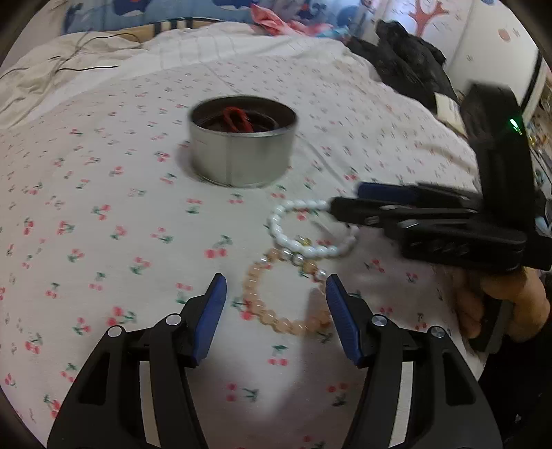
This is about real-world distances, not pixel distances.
line length pixel (x=332, y=111) to pixel (x=187, y=85) = 24.2 cm
camera depth of pixel (x=332, y=111) = 27.6 cm
distance between pixel (x=272, y=282) and pixel (x=431, y=170) = 29.3 cm
direct distance pixel (x=346, y=328)–pixel (x=412, y=311) = 8.0 cm
pixel (x=187, y=85) camera depth = 28.0 cm
depth gap pixel (x=431, y=170) vs pixel (x=346, y=328) = 17.1 cm
